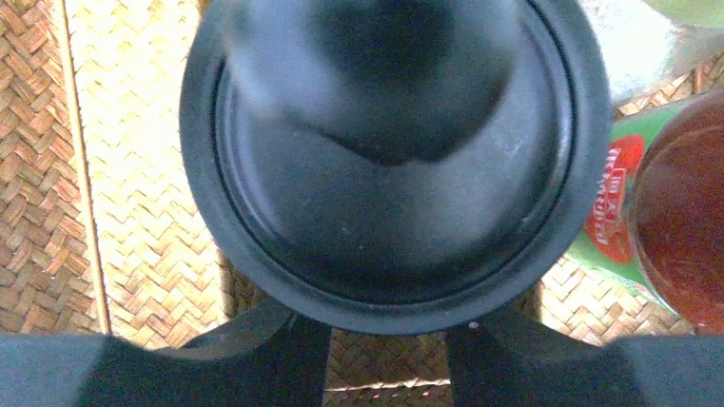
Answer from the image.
Based on this wrist cam shot, is the small bottle near <687, 233> left of where the TCP is now?
Options: Yes | No
-> No
